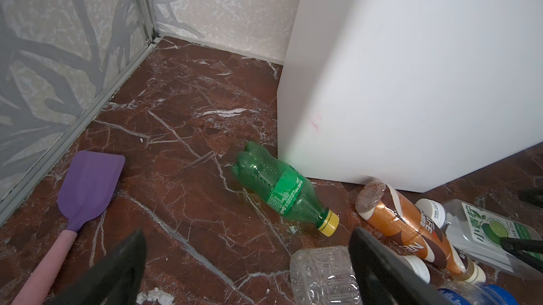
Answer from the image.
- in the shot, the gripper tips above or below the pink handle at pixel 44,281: above
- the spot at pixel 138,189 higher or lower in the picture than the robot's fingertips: higher
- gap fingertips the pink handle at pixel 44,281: 27.4 centimetres
